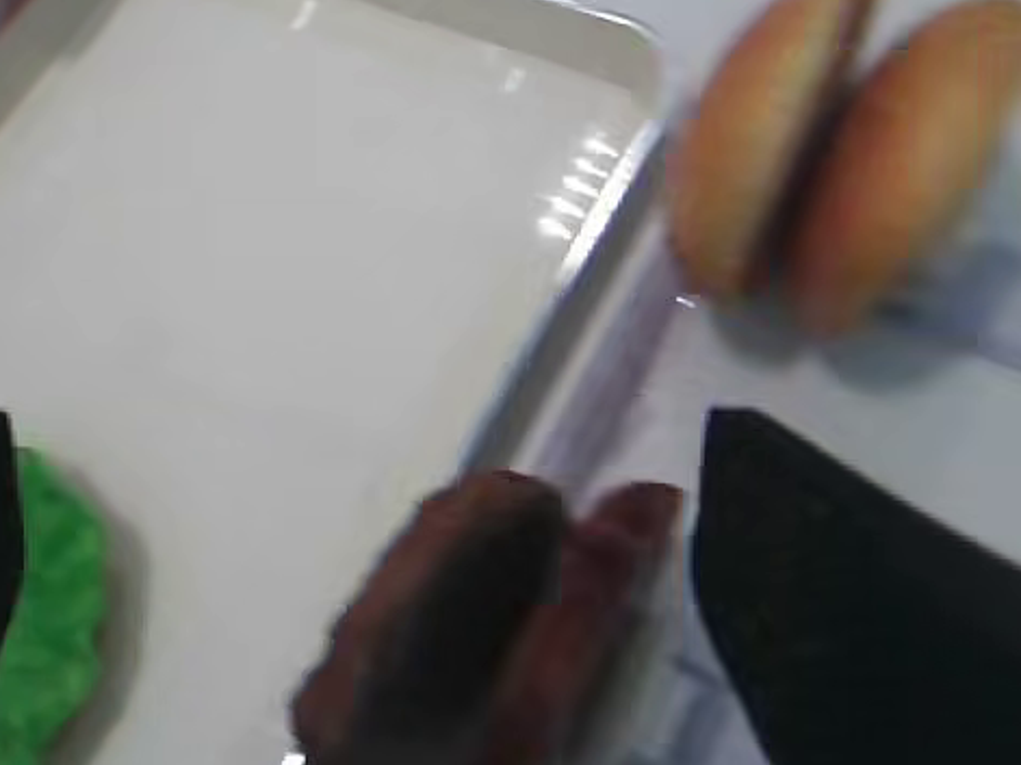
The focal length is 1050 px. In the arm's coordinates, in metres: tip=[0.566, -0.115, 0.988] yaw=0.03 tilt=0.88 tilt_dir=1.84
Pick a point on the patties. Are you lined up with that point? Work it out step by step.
Patties: at (495, 651)
Going straight down, the gripper lands at: (501, 622)
Offset right in the picture ≈ -0.002 m
Offset up in the picture ≈ -0.006 m
Picture right, in the arm's axes = (cos(yaw), sin(yaw)) = (cos(0.03), sin(0.03)) = (1.000, 0.030)
Picture up, in the arm's axes = (-sin(yaw), cos(yaw)) = (-0.030, 1.000)
Move = offset right × picture right + offset up × picture up = -0.002 × (1.000, 0.030) + (-0.006) × (-0.030, 1.000) = (-0.002, -0.006) m
Goal = tip + move = (0.566, -0.115) + (-0.002, -0.006) = (0.564, -0.121) m
Length of the move = √((-0.002)² + (-0.006)²) = 0.006 m
Lined up (within 0.02 m)? 0.006 < 0.02, so yes
